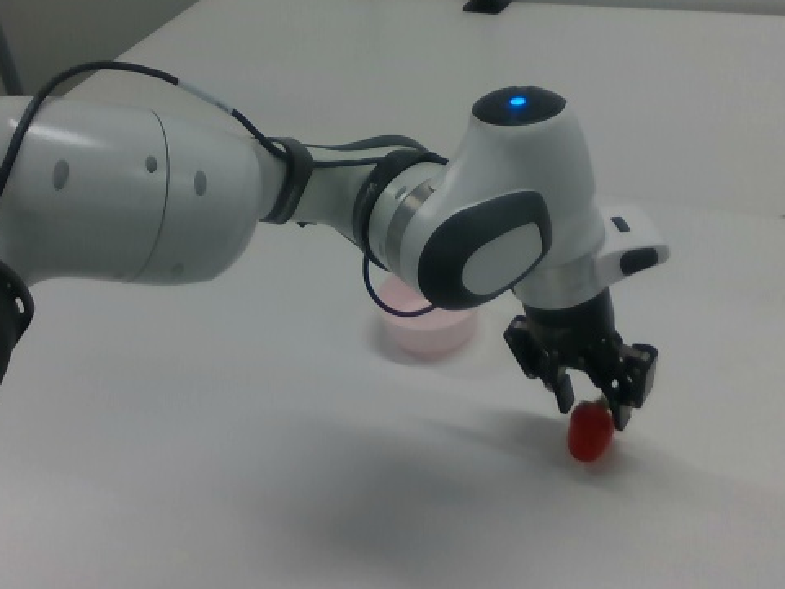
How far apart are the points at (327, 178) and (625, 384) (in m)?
0.34
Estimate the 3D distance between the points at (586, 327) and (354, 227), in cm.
21.3
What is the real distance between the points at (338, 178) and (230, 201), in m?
0.20
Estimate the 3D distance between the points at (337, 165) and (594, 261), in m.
0.22
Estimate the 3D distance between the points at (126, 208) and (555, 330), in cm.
41.6
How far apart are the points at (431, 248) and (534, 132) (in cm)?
11.1
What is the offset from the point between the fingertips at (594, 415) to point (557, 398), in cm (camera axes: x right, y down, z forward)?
-3.6, -1.5, 0.0
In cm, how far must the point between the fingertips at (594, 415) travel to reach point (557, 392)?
4.4
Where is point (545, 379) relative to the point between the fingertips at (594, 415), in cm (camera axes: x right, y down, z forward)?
-4.9, -3.6, -1.2
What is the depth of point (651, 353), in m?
0.85
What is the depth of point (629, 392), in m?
0.86
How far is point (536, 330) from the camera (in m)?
0.85
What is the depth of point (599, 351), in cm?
85.3
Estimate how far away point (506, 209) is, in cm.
71.3
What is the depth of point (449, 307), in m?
0.74
